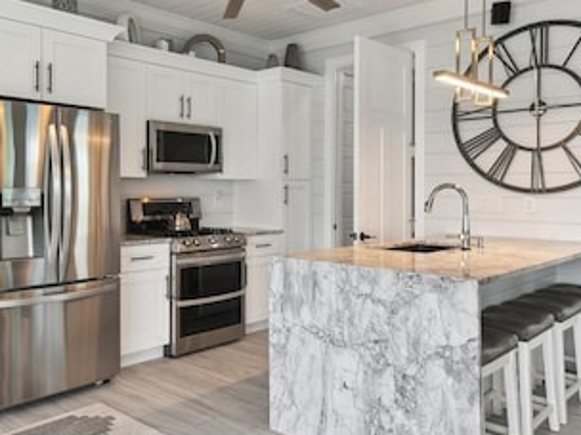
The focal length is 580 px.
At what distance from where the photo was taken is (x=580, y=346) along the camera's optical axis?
3.58 metres

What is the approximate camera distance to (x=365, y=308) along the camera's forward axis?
266 centimetres

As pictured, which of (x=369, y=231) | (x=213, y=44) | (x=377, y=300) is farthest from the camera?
(x=213, y=44)

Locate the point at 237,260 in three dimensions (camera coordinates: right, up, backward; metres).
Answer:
(-0.44, -0.34, -4.70)

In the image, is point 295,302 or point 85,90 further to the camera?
point 85,90

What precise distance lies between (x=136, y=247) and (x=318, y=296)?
172 centimetres

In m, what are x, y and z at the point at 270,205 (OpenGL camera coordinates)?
(-0.20, 0.12, -5.24)

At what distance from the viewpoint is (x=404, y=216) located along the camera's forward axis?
4.50m

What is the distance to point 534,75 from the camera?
4.21m

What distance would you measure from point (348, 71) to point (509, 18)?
5.34ft

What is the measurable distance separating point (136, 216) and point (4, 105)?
5.49 feet

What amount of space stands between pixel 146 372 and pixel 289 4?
118 inches

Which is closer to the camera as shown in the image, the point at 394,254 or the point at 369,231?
the point at 394,254

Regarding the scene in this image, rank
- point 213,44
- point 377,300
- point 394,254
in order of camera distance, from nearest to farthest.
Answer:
point 377,300
point 394,254
point 213,44

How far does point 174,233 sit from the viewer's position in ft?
14.8

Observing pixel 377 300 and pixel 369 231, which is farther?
pixel 369 231

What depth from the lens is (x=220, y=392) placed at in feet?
11.9

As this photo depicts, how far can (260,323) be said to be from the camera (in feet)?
16.8

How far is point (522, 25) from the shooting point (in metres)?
4.25

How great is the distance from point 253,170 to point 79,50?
205 centimetres

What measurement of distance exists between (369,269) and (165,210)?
257 centimetres

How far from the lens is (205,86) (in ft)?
15.7

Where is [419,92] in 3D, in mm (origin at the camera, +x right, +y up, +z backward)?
(1011, 1006, -4691)
